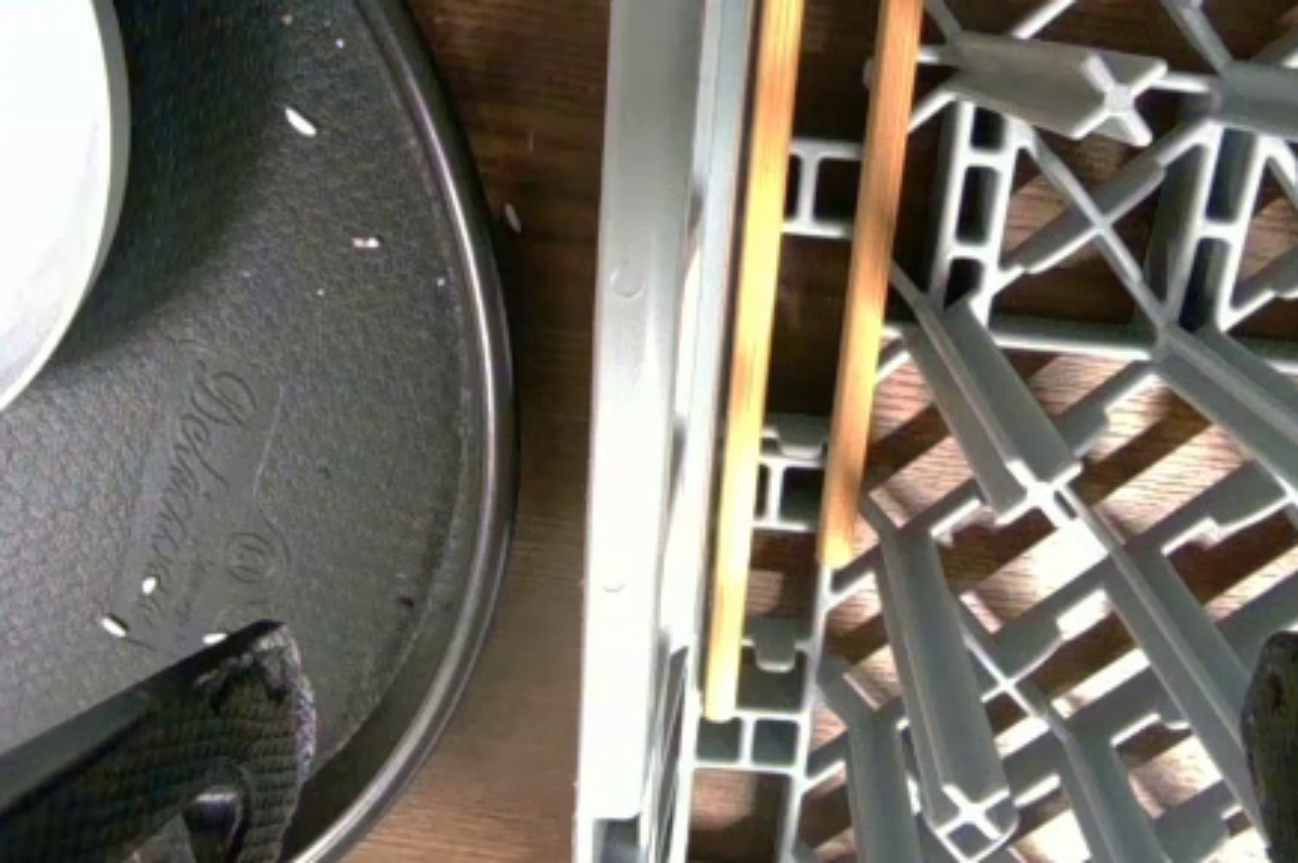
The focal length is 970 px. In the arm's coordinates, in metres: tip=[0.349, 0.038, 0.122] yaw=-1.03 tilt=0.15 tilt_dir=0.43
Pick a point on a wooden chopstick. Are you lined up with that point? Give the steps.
Wooden chopstick: at (841, 495)
Spot straight below the gripper: (756, 354)
Offset right in the picture ≈ 0.019 m
Offset up in the picture ≈ -0.033 m
Picture right, in the arm's axes = (cos(yaw), sin(yaw)) = (cos(-1.03), sin(-1.03)) = (0.515, -0.857)
Picture up, in the arm's axes = (-sin(yaw), cos(yaw)) = (0.857, 0.515)
Move = offset right · picture right + offset up · picture up = 0.019 · (0.515, -0.857) + (-0.033) · (0.857, 0.515) = (-0.018, -0.033) m
Target = tip + move = (0.349, 0.038) + (-0.018, -0.033) = (0.331, 0.005) m
Distance to move = √((-0.018)² + (-0.033)²) = 0.038 m
Lined up (within 0.02 m)? 0.038 ≥ 0.02, so no
